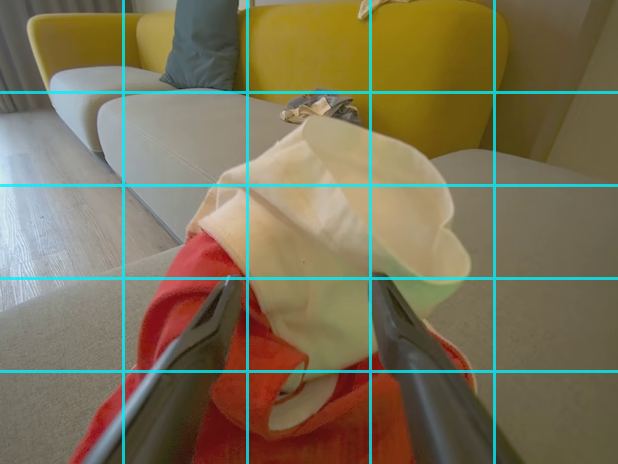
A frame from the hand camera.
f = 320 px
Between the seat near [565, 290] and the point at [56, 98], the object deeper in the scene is the point at [56, 98].
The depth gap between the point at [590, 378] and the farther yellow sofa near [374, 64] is 582 mm.
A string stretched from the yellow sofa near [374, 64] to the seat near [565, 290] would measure 713 mm.
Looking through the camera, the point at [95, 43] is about 1905 mm away.
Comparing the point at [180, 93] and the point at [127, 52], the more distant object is the point at [127, 52].
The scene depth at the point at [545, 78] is 775 mm.
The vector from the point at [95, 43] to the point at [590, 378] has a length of 2609 mm.
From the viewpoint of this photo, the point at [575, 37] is 700 mm away.
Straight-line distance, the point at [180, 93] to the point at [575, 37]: 1191 mm.
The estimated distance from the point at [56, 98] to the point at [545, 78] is 2265 mm.
